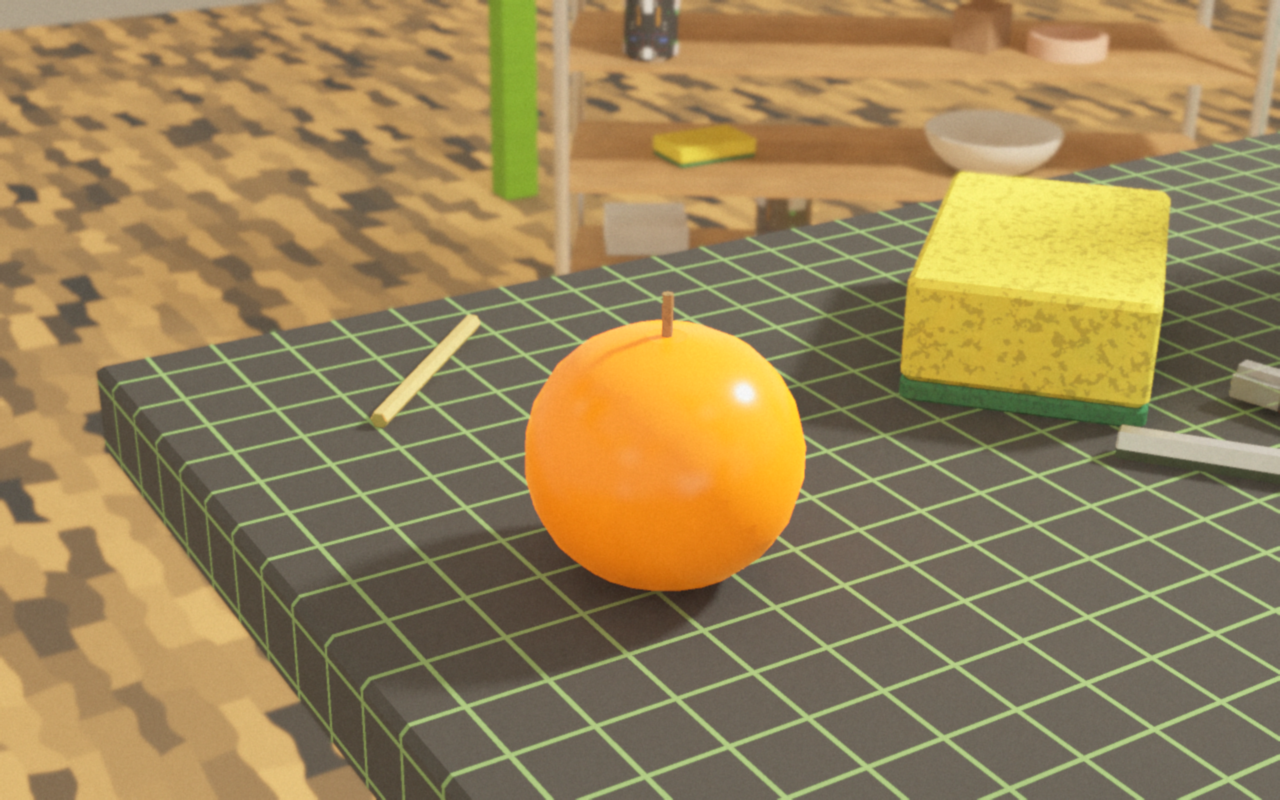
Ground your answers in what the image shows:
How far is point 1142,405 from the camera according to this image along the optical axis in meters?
0.509

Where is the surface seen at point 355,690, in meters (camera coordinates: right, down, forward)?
(-0.062, 0.063, 0.393)

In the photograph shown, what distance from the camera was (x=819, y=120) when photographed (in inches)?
158.67

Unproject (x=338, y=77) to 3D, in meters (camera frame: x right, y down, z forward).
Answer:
(-0.716, -0.766, 4.313)

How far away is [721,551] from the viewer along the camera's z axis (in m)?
0.401

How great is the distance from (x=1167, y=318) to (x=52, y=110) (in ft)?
12.428

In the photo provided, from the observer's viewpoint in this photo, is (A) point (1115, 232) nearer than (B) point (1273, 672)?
No

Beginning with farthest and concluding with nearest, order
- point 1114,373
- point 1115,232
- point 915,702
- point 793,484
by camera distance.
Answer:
point 1115,232 → point 1114,373 → point 793,484 → point 915,702

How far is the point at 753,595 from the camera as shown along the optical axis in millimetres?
424

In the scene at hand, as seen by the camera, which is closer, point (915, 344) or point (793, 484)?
point (793, 484)

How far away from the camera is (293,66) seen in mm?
4401

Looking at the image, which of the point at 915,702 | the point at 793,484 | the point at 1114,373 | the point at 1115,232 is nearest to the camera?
the point at 915,702

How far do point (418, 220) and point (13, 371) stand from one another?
2.916 ft

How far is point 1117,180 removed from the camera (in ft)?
2.355

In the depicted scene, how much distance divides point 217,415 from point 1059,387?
0.775 feet

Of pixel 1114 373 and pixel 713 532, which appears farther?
pixel 1114 373

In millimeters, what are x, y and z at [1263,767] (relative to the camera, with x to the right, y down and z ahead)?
(125, 74, 365)

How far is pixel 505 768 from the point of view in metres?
0.361

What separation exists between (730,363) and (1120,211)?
21.3cm

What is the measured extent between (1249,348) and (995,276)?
104 mm

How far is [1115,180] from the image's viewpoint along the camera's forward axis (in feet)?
2.355

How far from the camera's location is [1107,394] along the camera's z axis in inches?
19.93

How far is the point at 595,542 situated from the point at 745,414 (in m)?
0.044
